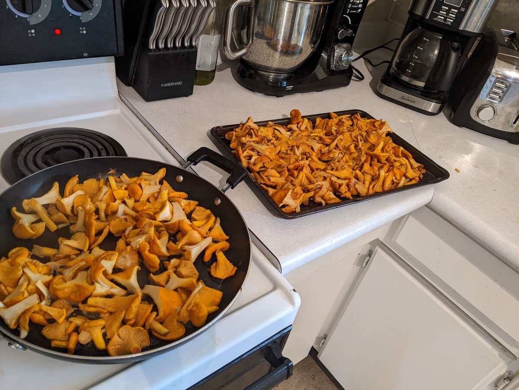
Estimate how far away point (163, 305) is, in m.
0.47
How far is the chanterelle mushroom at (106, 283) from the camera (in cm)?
47.0
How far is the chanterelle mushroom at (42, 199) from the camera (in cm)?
56.8
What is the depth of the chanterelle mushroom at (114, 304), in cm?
45.8
